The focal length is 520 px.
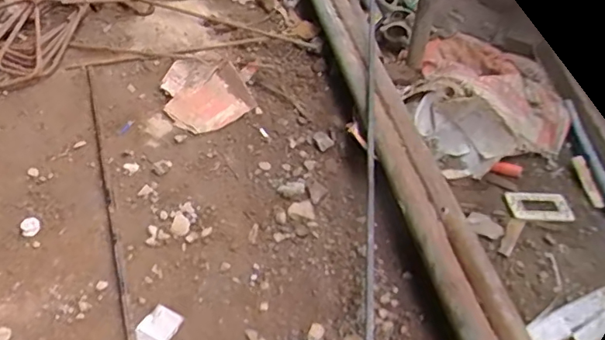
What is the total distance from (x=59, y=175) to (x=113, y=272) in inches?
11.22

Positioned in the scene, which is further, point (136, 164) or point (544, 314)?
point (136, 164)

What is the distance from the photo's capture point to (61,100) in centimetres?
120.6

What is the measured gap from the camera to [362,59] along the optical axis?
1277 millimetres

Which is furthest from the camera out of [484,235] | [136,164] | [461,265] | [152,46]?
[152,46]

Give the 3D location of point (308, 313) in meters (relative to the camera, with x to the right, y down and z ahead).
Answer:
(0.009, 0.219, 0.799)

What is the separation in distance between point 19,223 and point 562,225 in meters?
0.989

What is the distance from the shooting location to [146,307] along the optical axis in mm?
806

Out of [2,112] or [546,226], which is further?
[2,112]

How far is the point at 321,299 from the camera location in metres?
0.820

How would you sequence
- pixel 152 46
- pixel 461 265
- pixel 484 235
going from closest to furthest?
pixel 461 265 < pixel 484 235 < pixel 152 46

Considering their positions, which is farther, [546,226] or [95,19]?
[95,19]

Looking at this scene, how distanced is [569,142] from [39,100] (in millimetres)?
1199

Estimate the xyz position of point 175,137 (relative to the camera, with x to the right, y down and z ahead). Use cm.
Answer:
(-27.0, -7.0, 111.6)

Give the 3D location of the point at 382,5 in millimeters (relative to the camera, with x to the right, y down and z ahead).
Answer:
(261, -542, 1722)

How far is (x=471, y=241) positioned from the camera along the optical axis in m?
0.821

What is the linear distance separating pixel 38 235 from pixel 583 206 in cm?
101.4

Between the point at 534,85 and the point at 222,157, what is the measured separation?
78.1 cm

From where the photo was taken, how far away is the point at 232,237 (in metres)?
0.916

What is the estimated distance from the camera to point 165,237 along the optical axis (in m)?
0.909

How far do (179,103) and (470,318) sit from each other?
0.785 m

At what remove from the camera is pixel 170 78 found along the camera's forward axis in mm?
1272

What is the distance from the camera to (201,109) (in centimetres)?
118.6
